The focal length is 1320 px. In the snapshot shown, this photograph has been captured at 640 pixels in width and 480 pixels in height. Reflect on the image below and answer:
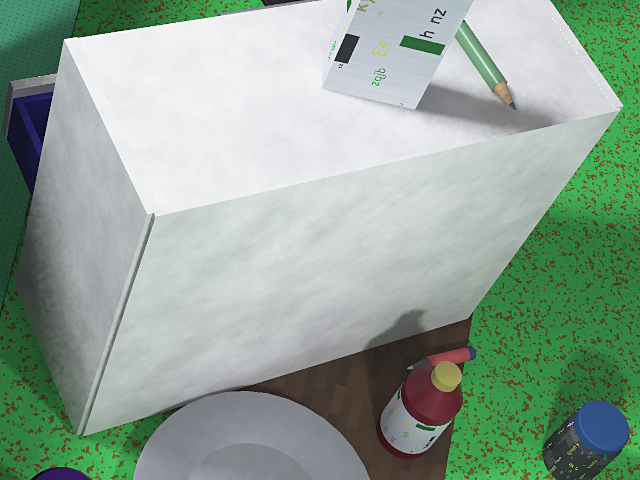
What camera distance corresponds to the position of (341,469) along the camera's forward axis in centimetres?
142.9

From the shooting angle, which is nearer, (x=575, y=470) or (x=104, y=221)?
(x=104, y=221)

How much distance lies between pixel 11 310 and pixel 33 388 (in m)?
0.098

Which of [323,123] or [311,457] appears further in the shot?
[311,457]

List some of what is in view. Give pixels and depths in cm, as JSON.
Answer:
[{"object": "marker", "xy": [449, 355], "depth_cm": 155.2}, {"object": "bottle", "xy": [420, 410], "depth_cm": 139.6}]

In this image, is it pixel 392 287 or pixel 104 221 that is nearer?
pixel 104 221

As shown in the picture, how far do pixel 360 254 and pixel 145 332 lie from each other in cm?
22.8

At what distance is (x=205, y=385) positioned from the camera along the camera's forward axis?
1411mm

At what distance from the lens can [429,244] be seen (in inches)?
53.73

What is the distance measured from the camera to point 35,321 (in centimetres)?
141.4

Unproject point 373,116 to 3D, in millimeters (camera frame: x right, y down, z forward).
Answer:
(49, -112, 1196)

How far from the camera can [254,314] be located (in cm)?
131.3

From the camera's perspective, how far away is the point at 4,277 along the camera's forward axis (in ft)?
8.319

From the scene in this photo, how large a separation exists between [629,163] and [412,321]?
1.651 feet

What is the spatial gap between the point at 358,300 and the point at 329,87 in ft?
0.965

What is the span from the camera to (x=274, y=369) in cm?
146.3

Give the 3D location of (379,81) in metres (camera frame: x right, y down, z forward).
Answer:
(0.054, -0.143, 1.186)

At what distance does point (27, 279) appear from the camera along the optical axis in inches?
55.30
